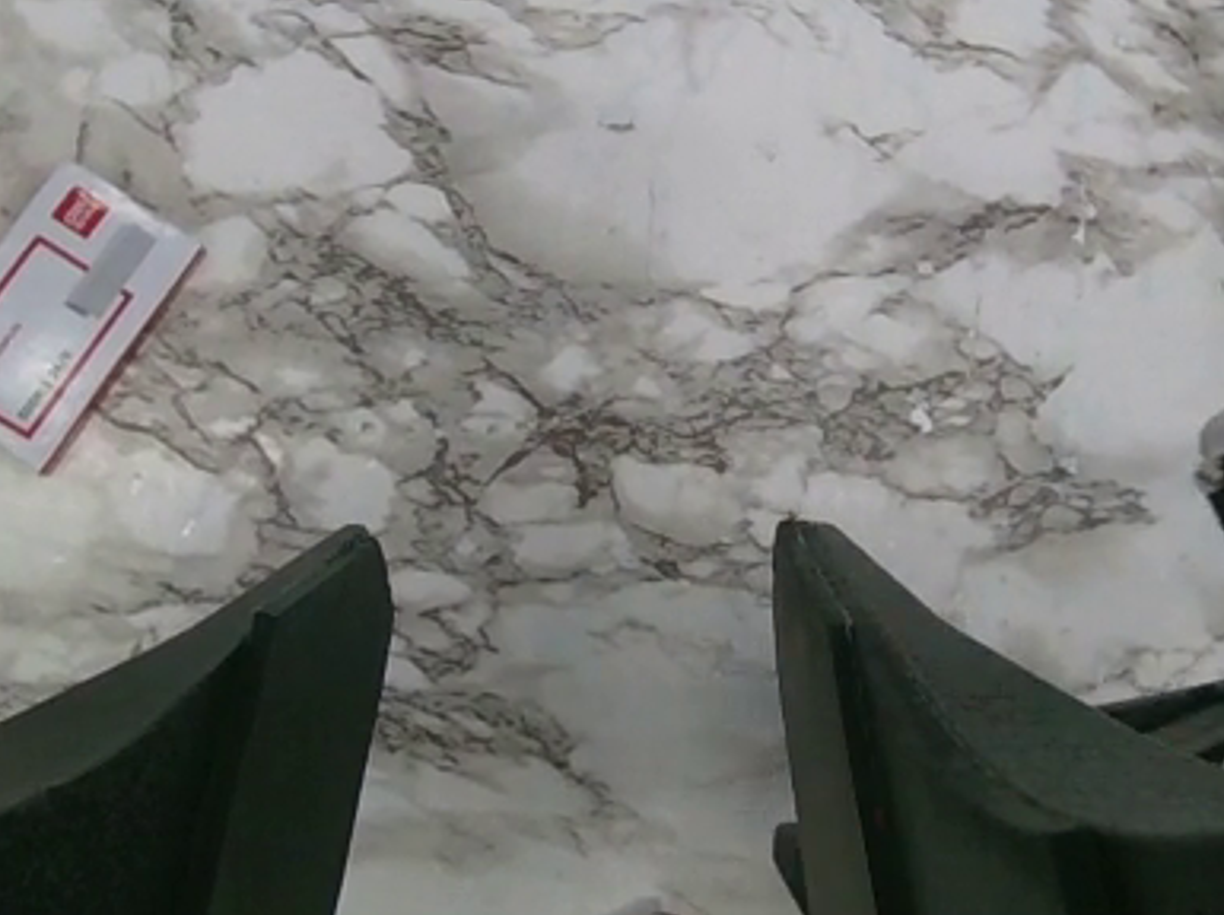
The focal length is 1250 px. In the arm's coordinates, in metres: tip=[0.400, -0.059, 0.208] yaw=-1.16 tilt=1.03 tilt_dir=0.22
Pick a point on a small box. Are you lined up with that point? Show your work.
Small box: at (23, 354)
Where the gripper would land, going straight down: (386, 553)
Offset right in the picture ≈ -0.089 m
Offset up in the picture ≈ 0.048 m
Picture right, in the arm's axes = (cos(yaw), sin(yaw)) = (cos(-1.16), sin(-1.16)) = (0.399, -0.917)
Picture up, in the arm's axes = (-sin(yaw), cos(yaw)) = (0.917, 0.399)
Move = offset right × picture right + offset up × picture up = -0.089 × (0.399, -0.917) + 0.048 × (0.917, 0.399) = (0.009, 0.101) m
Target = tip + move = (0.400, -0.059) + (0.009, 0.101) = (0.409, 0.042) m
Distance to move = √(0.009² + 0.101²) = 0.101 m
Lined up (within 0.02 m)? 0.101 ≥ 0.02, so no
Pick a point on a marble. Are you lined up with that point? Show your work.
Marble: at (685, 52)
Where the gripper would land, going straight down: (386, 553)
Offset right in the picture ≈ 0.083 m
Offset up in the picture ≈ 0.147 m
Picture right, in the arm's axes = (cos(yaw), sin(yaw)) = (cos(-1.16), sin(-1.16)) = (0.399, -0.917)
Picture up, in the arm's axes = (-sin(yaw), cos(yaw)) = (0.917, 0.399)
Move = offset right × picture right + offset up × picture up = 0.083 × (0.399, -0.917) + 0.147 × (0.917, 0.399) = (0.168, -0.017) m
Target = tip + move = (0.400, -0.059) + (0.168, -0.017) = (0.568, -0.076) m
Distance to move = √(0.168² + (-0.017)²) = 0.169 m
Lined up (within 0.02 m)? 0.169 ≥ 0.02, so no
